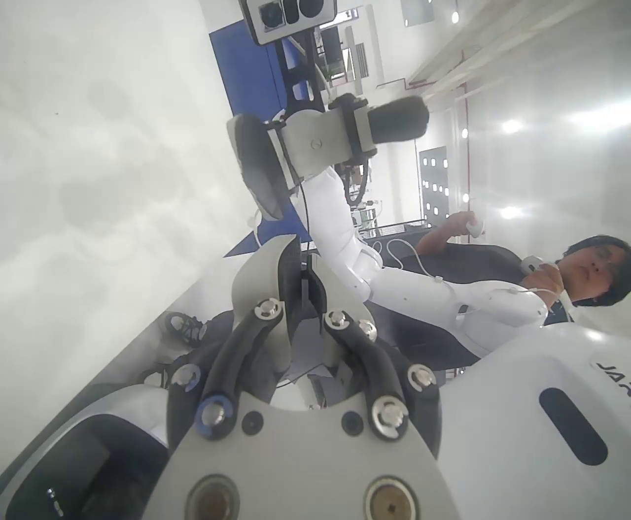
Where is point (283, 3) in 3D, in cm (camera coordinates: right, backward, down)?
(-1.5, -14.7, -17.3)

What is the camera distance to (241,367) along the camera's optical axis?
0.074m

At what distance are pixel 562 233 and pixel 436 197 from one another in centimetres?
304.0

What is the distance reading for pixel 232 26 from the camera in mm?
568

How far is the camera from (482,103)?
16.413 feet

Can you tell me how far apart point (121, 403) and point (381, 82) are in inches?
292.87

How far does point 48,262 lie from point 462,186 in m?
7.591

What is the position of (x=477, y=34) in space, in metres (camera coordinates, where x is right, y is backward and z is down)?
(3.518, -4.367, -4.641)

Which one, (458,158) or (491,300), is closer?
(491,300)

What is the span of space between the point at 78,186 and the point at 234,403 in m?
0.281

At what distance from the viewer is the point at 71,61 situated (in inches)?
8.50

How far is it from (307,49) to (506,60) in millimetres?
6749

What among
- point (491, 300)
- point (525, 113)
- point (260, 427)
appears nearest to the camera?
point (260, 427)

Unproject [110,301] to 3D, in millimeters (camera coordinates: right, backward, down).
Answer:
(-204, -236, 43)

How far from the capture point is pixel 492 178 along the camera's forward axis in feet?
17.111

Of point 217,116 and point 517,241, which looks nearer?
point 217,116

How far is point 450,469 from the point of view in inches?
7.99

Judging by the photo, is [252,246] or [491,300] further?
[252,246]

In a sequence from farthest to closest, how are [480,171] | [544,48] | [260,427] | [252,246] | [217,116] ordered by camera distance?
[480,171] > [544,48] > [252,246] > [217,116] > [260,427]

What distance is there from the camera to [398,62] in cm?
541.1

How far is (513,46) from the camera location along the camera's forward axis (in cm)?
383.7

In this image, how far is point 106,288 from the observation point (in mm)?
234

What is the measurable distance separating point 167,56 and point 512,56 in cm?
662.9
